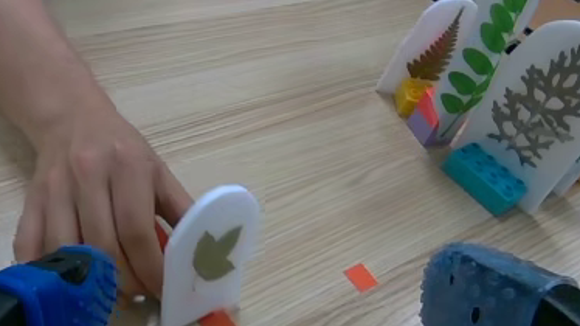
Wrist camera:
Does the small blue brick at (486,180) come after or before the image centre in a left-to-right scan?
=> after
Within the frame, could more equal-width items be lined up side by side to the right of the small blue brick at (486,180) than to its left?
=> no
